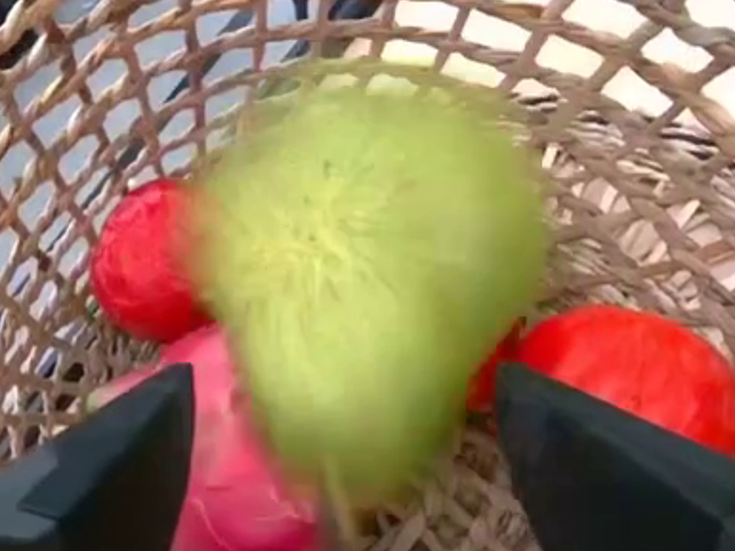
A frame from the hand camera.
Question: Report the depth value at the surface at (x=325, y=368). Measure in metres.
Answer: 0.123 metres from the camera.

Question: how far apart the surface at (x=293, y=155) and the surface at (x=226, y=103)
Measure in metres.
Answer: It comes to 0.156 metres.

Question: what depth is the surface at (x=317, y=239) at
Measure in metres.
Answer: 0.131 metres from the camera.

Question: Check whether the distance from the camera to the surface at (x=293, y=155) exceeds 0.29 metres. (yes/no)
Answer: no

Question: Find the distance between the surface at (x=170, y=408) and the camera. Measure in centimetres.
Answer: It's about 8.5 centimetres away.

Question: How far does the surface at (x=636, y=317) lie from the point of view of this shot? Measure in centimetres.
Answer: Roughly 20.7 centimetres.

